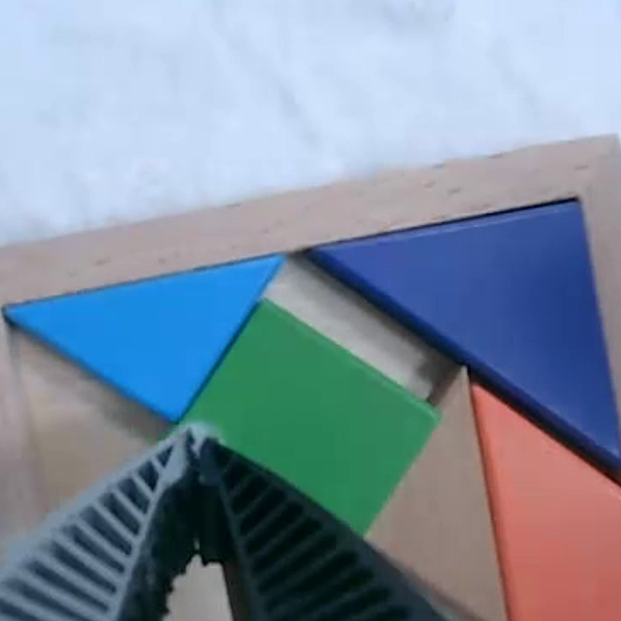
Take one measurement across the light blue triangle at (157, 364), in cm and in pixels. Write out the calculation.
Physical span ≈ 2.4 cm
Endpoints: (142, 279), (167, 419)
Span in the image = √((167 − 142)² + (419 − 279)²) = 142 px
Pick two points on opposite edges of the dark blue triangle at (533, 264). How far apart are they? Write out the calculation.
Physical span ≈ 3.5 cm
Endpoints: (464, 364), (577, 203)
Span in the image = √((577 − 464)² + (364 − 203)²) = 197 px
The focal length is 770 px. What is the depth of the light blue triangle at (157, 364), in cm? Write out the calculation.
Depth = focal length × physical span / span in the image = 770 × 2.4 / 142 = 13.0 cm
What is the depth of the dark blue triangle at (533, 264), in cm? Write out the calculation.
Depth = focal length × physical span / span in the image = 770 × 3.5 / 197 = 13.7 cm
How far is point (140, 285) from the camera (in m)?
0.129
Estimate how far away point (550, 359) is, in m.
0.134
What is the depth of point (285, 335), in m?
0.128
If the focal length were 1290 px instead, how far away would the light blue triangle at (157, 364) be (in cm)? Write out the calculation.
Depth = focal length × physical span / span in the image = 1290 × 2.4 / 142 = 21.8 cm
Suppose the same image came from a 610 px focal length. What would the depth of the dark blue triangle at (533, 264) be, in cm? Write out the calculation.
Depth = focal length × physical span / span in the image = 610 × 3.5 / 197 = 10.8 cm
